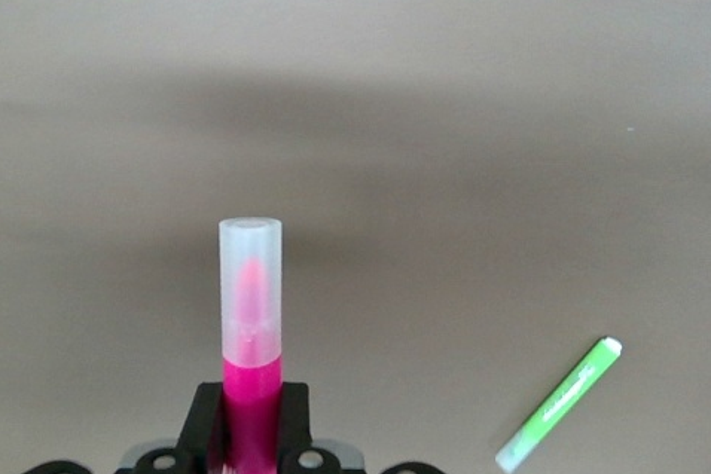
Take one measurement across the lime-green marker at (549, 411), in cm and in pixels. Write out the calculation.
True size ≈ 13.3 cm
Opposite edges: (500, 465), (616, 340)
Apparent size = sqrt((616 - 500)^2 + (465 - 340)^2) = 171 px
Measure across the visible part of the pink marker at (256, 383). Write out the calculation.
True size ≈ 1.4 cm
Opposite edges: (223, 384), (280, 383)
Apparent size = sqrt((280 - 223)^2 + (384 - 383)^2) = 57 px
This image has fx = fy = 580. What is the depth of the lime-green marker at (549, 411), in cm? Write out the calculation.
Distance = focal length * true size / apparent size = 580 * 13.3 / 171 = 45.1 cm
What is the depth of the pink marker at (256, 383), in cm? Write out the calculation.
Distance = focal length * true size / apparent size = 580 * 1.4 / 57 = 14.2 cm
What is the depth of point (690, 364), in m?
0.43
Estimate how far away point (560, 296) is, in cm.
40.6
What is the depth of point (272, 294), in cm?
14.5
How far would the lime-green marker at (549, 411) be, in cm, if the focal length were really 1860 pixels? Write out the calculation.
Distance = focal length * true size / apparent size = 1860 * 13.3 / 171 = 144.7 cm
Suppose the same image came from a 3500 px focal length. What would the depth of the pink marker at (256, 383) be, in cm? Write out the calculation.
Distance = focal length * true size / apparent size = 3500 * 1.4 / 57 = 86.0 cm
